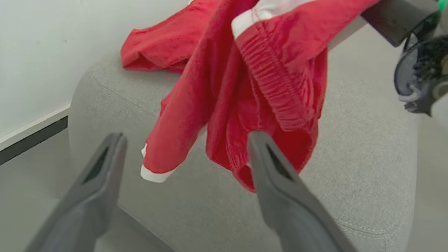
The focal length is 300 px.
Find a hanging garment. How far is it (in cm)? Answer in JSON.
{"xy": [272, 48], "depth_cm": 15.1}
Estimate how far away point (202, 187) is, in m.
0.412
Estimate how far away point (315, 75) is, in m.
0.162
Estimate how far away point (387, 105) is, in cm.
50.9
